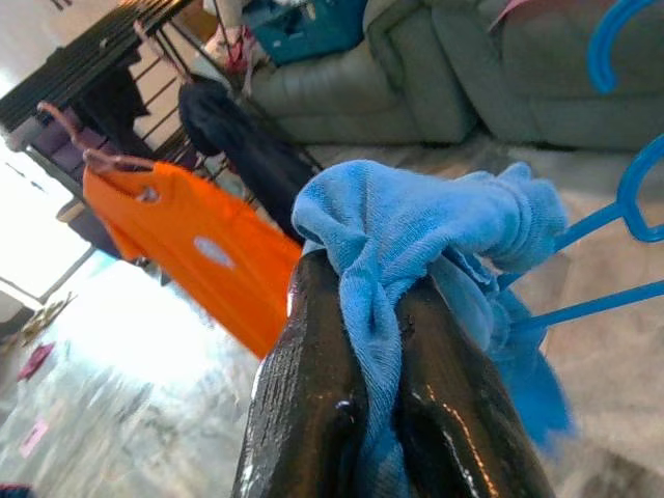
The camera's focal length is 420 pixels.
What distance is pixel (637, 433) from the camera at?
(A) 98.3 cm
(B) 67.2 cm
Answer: B
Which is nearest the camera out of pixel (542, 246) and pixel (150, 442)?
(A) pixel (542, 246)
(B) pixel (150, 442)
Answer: A
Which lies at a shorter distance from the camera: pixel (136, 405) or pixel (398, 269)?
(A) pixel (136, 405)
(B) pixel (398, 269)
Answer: B
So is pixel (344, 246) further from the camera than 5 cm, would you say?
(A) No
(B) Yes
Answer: B
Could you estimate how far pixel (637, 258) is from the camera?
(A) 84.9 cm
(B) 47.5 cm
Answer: A
